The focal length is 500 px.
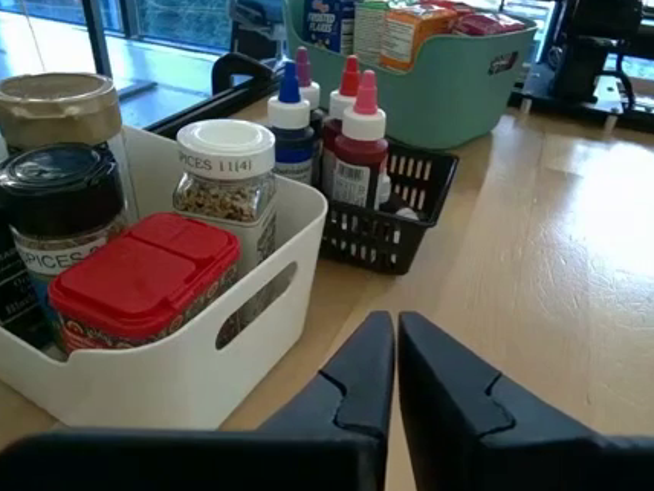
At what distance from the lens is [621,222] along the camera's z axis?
1.330 feet

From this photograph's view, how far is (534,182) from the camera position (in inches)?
17.85

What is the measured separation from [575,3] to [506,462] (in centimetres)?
68.2

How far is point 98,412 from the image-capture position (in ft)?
0.64

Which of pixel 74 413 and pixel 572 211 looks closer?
pixel 74 413

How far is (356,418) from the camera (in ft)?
0.20

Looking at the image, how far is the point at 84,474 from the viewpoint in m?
0.04

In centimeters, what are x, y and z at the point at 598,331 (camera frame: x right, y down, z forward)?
(16.5, 5.2, 29.4)

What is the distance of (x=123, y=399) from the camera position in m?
0.18

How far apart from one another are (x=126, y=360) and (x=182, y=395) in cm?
3.5

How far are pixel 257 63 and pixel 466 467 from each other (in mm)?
637

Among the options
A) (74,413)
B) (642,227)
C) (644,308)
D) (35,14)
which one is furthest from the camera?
(35,14)

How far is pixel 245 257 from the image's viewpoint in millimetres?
238

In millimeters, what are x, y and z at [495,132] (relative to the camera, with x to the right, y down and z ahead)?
(191, -128, 553)

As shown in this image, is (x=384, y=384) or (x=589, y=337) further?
(x=589, y=337)

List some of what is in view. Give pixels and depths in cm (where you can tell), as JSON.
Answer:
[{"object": "jars", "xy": [57, 198], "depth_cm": 20.2}, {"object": "white bin", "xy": [252, 306]}, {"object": "bottles", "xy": [352, 127], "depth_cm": 31.4}, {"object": "black basket", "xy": [385, 217], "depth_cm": 31.6}]

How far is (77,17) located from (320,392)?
4277 millimetres

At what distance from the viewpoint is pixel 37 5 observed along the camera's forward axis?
3616mm
